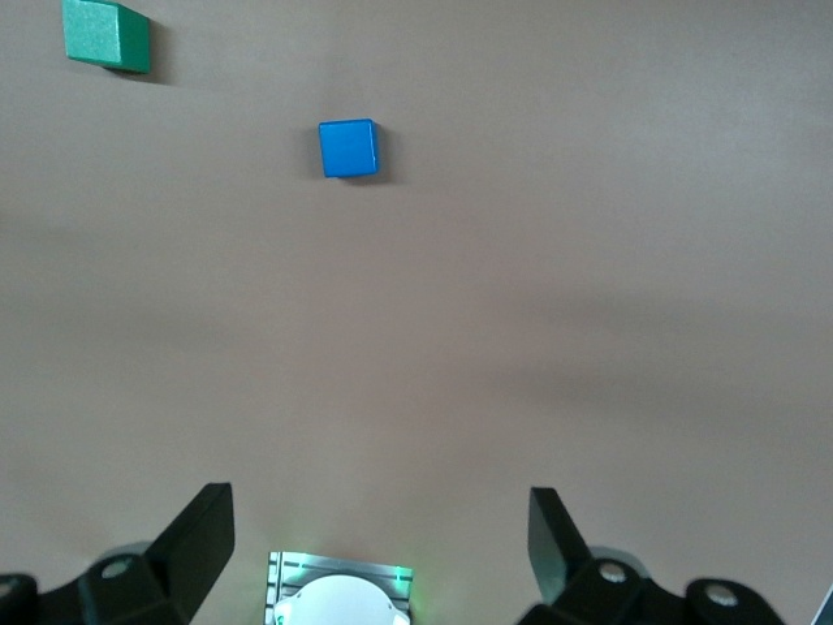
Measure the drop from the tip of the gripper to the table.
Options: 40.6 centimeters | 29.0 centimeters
40.6 centimeters
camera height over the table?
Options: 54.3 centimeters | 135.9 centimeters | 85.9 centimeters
54.3 centimeters
